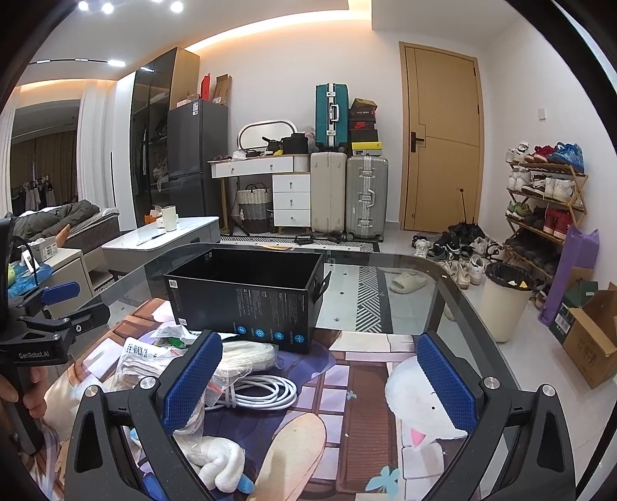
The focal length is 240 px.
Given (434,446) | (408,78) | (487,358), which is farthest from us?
(408,78)

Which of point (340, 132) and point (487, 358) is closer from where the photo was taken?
point (487, 358)

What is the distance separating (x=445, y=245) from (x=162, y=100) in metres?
3.312

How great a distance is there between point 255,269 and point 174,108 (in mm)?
2677

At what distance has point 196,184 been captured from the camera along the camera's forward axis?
202.4 cm

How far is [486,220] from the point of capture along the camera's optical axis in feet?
6.506

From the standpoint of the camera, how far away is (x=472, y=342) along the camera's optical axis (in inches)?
10.51

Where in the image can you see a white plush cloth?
[220,462]

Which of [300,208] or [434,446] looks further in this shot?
[300,208]

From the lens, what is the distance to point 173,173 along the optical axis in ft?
6.651

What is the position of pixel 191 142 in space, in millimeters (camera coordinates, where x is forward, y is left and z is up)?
(1849, 1274, 1231)

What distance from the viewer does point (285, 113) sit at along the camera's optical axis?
2071 millimetres

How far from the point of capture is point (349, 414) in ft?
0.551

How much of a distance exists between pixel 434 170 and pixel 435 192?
0.746 feet

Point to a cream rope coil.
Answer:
[247, 354]

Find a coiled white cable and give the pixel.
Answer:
[261, 392]

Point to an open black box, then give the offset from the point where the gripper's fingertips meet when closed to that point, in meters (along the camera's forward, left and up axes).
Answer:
(247, 296), offset (0.094, 0.072, 0.007)

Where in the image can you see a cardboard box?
(590, 340)

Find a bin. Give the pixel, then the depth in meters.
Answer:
(504, 300), 0.706 meters

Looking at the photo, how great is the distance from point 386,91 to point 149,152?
8.956 ft

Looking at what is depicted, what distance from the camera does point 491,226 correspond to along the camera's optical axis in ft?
6.244

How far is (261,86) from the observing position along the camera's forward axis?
1968mm

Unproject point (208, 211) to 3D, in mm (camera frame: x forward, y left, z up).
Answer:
(2158, 1129, 553)
